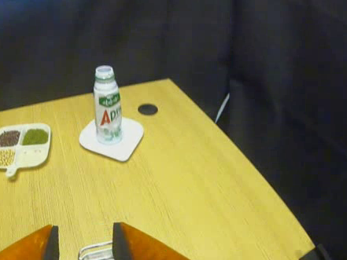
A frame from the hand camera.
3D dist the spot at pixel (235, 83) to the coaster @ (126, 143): 52 centimetres.
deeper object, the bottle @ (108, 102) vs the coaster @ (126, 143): The coaster.
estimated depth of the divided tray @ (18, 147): 55 centimetres.
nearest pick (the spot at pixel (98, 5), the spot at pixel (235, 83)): The spot at pixel (98, 5).
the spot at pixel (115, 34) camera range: 71 centimetres.
